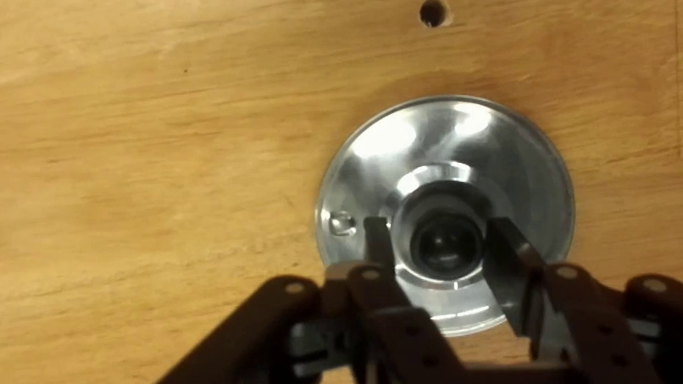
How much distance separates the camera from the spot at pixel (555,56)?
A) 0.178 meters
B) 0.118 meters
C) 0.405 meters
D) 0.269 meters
A)
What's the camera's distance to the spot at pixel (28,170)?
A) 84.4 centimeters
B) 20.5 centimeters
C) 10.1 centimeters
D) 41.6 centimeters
B)
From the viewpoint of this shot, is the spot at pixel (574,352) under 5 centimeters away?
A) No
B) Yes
A)
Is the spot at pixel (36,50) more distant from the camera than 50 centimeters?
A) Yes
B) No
B)
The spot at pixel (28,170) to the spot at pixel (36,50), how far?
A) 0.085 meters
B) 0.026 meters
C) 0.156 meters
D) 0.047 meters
D)
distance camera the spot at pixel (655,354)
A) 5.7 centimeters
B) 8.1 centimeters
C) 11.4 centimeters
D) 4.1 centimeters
C)
